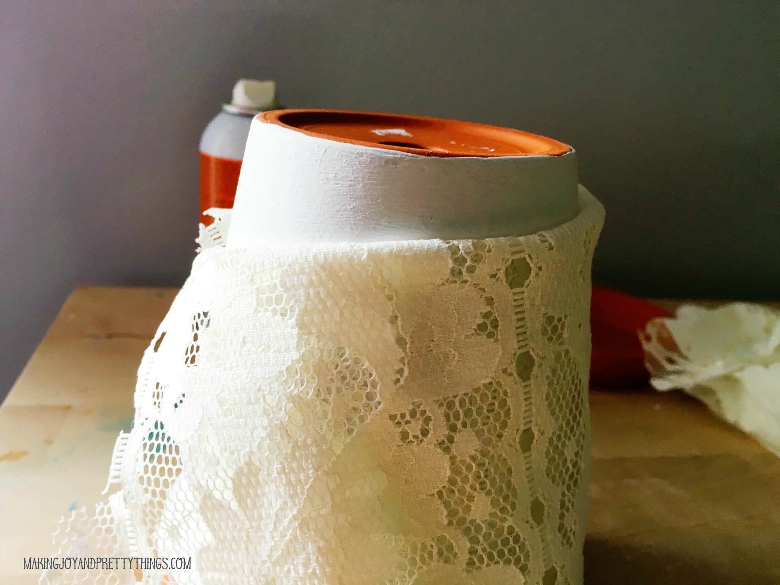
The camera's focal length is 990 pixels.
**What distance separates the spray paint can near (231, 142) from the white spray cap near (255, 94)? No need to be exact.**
0.03 m

